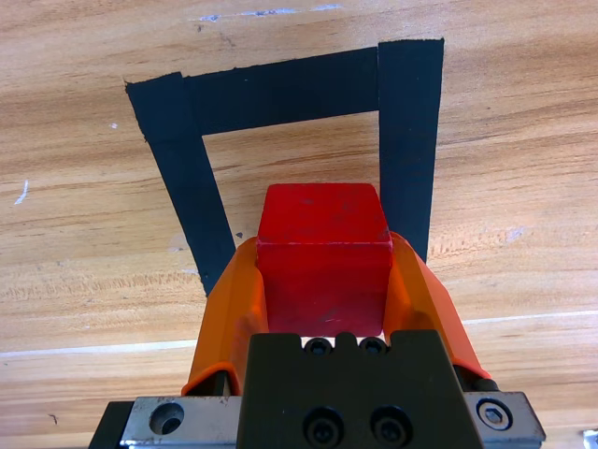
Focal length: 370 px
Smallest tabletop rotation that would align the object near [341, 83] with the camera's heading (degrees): 80
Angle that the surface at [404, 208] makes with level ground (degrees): 0
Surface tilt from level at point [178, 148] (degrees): 1
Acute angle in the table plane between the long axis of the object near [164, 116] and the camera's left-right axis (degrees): 82
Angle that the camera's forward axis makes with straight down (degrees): 35
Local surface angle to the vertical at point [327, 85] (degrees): 90
